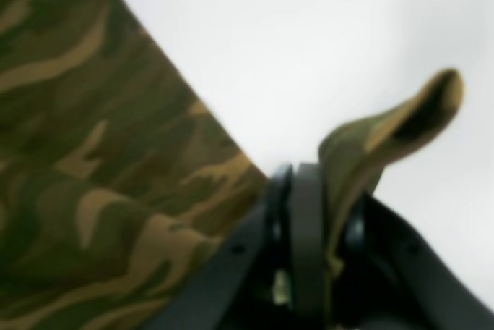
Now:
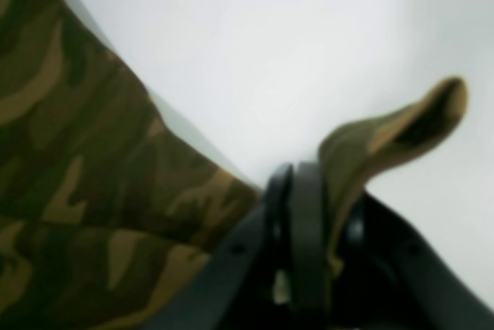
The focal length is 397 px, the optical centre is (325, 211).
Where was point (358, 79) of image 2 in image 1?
[304, 131]
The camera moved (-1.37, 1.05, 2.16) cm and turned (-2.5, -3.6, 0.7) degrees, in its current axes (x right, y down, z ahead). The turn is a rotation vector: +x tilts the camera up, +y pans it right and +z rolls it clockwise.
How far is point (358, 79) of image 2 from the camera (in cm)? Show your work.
Same point in image 1: (304, 131)
Lens distortion: small
Without the rotation = (304, 131) rotated by (2.5, 3.6, -0.7) degrees = (328, 113)
Disparity in y = 113 - 79 = 34 px
Pixels from centre = 113 - 211 = -98 px
Depth = (focal length × move down - pixels from centre × move ahead) / disparity = (397 × 1.05 - (-98) × 2.16) / 34 = (416.85 - (-211.68)) / 34 = 628.53 / 34 = 18.5 cm
